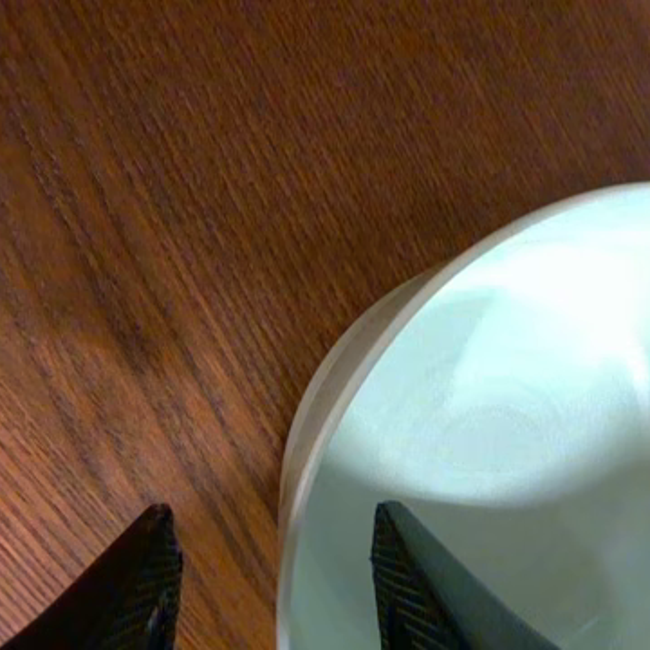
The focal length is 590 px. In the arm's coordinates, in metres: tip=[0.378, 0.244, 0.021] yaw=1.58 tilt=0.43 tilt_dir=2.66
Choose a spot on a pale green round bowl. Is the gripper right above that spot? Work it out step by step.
Pale green round bowl: at (569, 416)
Where the gripper would land: (247, 472)
Error right in the image ≈ 0.079 m
Error up in the image ≈ 0.009 m
Image right, in the arm's axes = (cos(yaw), sin(yaw)) = (cos(1.58), sin(1.58)) = (-0.009, 1.000)
Image up, in the arm's axes = (-sin(yaw), cos(yaw)) = (-1.000, -0.009)
Move = error right · image right + error up · image up = 0.079 · (-0.009, 1.000) + 0.009 · (-1.000, -0.009) = (-0.010, 0.079) m
Target = tip + move = (0.378, 0.244) + (-0.010, 0.079) = (0.368, 0.323) m
Length of the move = √((-0.010)² + 0.079²) = 0.080 m
Lined up (within 0.02 m)? 0.080 ≥ 0.02, so no
